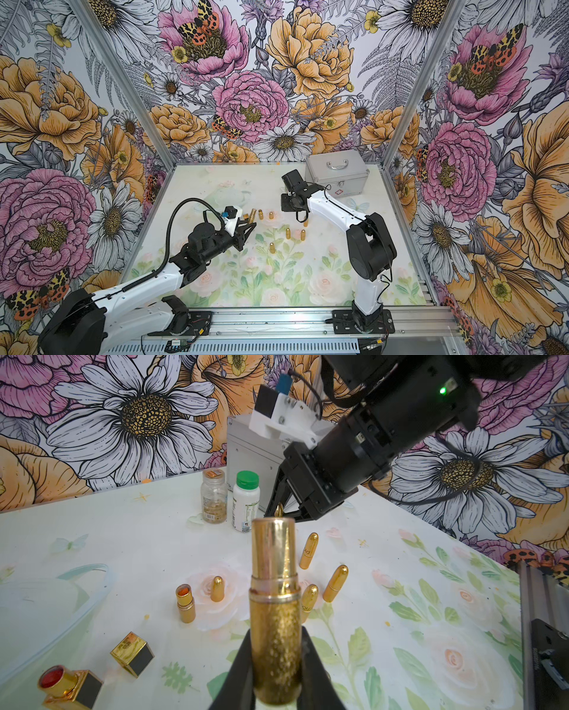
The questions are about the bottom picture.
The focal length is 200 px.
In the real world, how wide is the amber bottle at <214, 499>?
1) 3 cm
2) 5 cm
2)
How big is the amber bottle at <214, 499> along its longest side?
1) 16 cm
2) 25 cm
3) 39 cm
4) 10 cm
4)
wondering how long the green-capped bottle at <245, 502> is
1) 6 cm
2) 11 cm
2)
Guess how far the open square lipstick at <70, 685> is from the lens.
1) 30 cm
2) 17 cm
2)
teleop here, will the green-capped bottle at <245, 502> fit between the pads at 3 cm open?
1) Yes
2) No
2)
